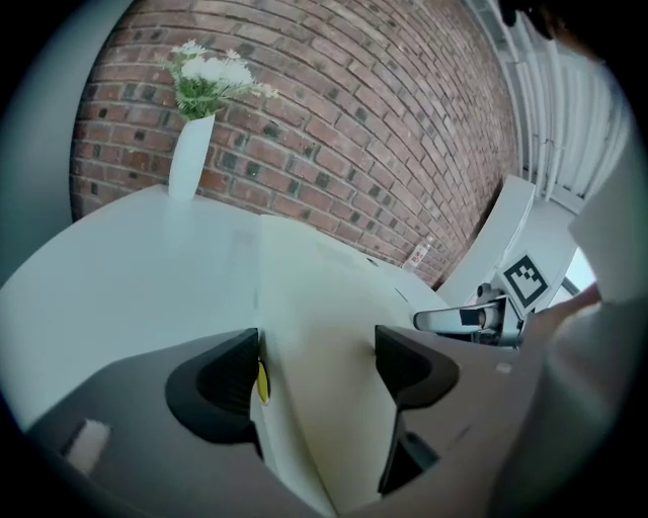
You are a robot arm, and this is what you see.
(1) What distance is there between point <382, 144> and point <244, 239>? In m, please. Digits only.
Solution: 0.502
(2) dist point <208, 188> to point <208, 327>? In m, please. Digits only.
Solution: 0.379
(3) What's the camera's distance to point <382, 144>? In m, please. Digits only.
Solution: 0.416
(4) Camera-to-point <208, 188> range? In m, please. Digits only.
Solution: 0.336
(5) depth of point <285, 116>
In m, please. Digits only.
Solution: 0.303
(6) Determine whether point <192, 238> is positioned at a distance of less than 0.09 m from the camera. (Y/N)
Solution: N.
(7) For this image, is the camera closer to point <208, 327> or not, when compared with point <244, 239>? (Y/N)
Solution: Y.
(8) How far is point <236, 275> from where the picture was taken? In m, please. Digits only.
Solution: 0.207
